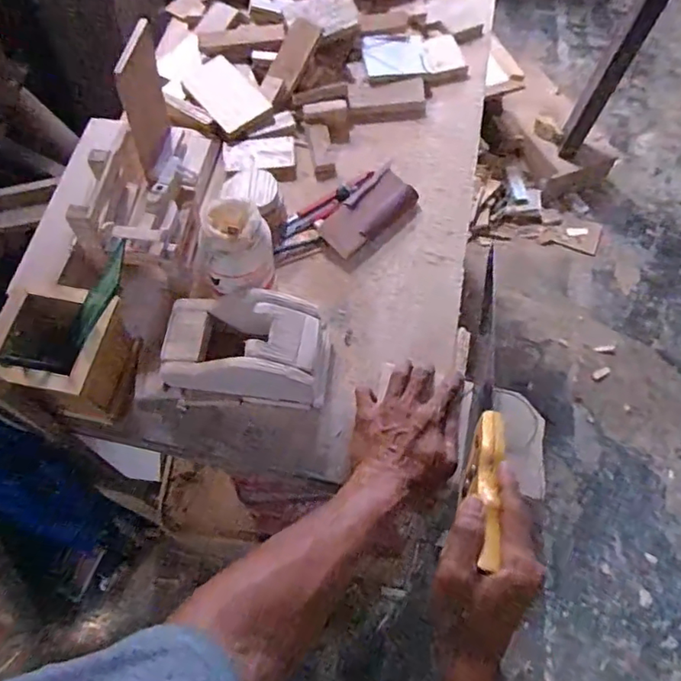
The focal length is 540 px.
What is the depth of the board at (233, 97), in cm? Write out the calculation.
Opposite edges: (201, 64), (257, 127)
Real span ≈ 12.3 cm
Span in the image = √((257 - 201)² + (127 - 64)²) = 84 px
Depth = focal length × real span / span in the image = 540 × 12.3 / 84 = 79.1 cm
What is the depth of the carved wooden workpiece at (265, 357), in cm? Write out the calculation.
Opposite edges: (160, 351), (331, 351)
Real span ≈ 18.7 cm
Span in the image = 331 - 160 = 171 px
Depth = focal length × real span / span in the image = 540 × 18.7 / 171 = 59.1 cm
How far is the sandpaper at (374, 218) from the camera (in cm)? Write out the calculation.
Opposite edges: (331, 249), (404, 181)
Real span ≈ 12.8 cm
Span in the image = √((404 - 331)² + (249 - 181)²) = 100 px
Depth = focal length × real span / span in the image = 540 × 12.8 / 100 = 69.1 cm
